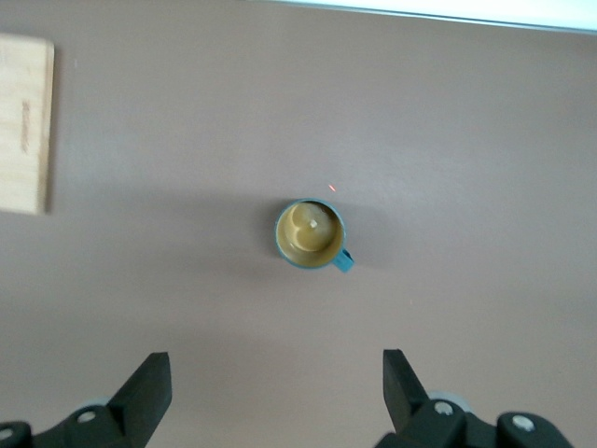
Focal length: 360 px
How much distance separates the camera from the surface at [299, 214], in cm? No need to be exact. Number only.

50

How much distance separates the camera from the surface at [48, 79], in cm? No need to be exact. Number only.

50

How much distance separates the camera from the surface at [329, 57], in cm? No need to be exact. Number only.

48

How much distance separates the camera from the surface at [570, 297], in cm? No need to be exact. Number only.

49

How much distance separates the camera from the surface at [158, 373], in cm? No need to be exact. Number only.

14

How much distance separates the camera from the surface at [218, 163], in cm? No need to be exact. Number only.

50

